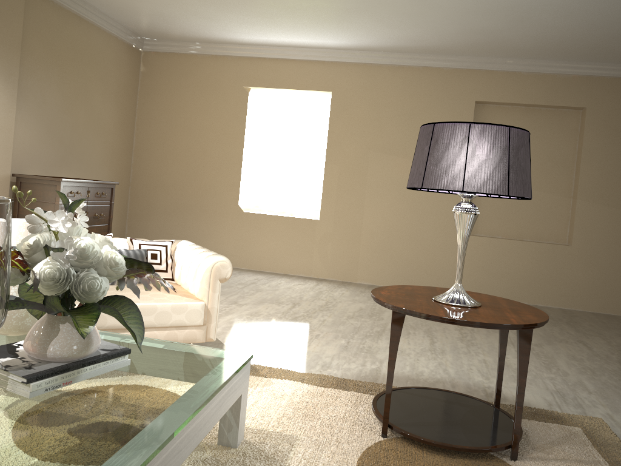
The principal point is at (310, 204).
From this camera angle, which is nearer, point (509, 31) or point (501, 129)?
point (501, 129)

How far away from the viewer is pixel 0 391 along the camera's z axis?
6.69 meters

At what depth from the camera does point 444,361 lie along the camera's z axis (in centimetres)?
306

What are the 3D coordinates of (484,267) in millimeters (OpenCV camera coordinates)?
(1720, 624, 5315)

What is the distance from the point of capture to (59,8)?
4547 millimetres

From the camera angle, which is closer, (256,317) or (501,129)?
(501,129)

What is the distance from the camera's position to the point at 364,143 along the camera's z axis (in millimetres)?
5519

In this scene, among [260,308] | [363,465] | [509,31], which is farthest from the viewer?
[509,31]

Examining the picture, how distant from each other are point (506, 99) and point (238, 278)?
10.3 feet

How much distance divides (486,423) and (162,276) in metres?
1.66

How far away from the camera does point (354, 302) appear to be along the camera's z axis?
451 cm

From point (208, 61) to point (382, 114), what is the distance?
1965mm

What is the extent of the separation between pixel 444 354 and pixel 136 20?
13.7 ft

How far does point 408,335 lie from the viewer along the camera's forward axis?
11.7ft

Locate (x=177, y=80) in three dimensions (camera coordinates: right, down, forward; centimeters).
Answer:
(-145, -135, 587)

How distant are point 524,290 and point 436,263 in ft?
2.86

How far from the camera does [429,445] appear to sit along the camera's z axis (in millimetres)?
1945

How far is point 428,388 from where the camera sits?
2408mm

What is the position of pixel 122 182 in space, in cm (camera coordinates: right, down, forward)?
(-204, -24, 583)

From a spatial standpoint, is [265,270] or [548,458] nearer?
[548,458]

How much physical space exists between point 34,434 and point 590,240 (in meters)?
6.60

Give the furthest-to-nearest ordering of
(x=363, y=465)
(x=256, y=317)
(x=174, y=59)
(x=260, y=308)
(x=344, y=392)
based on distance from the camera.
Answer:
(x=174, y=59) → (x=260, y=308) → (x=256, y=317) → (x=344, y=392) → (x=363, y=465)

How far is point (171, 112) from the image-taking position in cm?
589
